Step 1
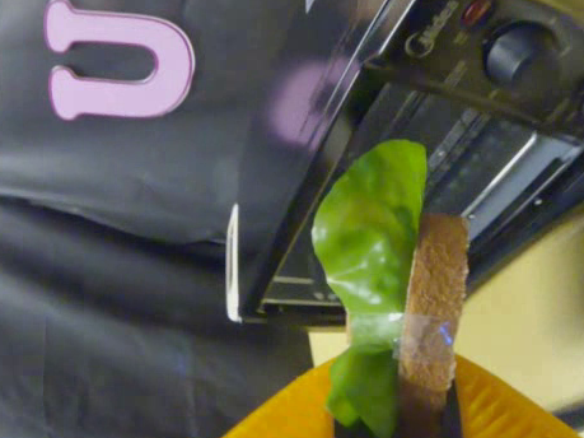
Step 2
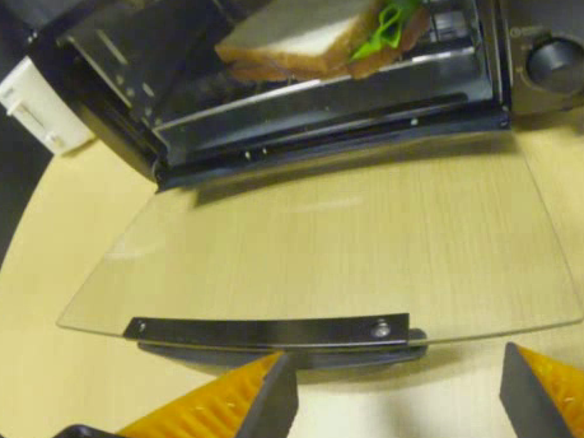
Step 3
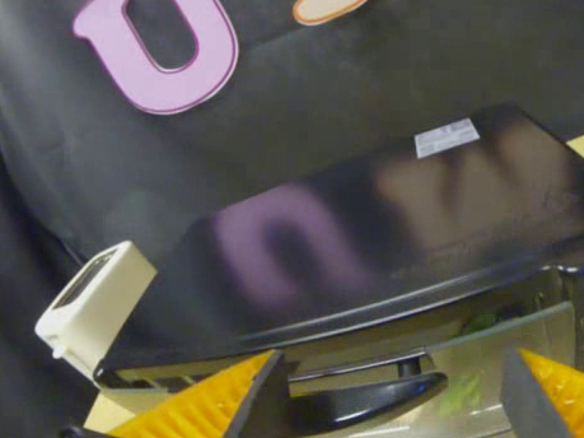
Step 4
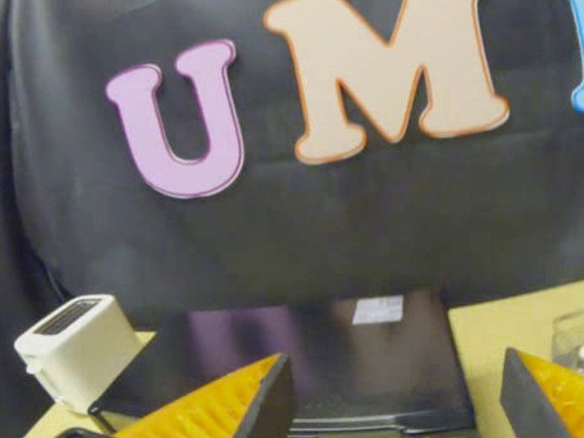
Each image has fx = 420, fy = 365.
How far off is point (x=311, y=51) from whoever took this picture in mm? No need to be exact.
I'd estimate 619 millimeters.
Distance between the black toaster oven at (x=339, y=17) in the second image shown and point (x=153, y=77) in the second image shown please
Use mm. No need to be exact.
I get 165 millimeters.
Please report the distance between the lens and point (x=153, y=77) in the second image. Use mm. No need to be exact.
The depth is 310 millimeters.
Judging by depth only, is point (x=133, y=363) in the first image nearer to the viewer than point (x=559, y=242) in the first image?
no
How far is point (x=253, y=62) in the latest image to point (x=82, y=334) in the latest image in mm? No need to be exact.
I get 572 millimeters.
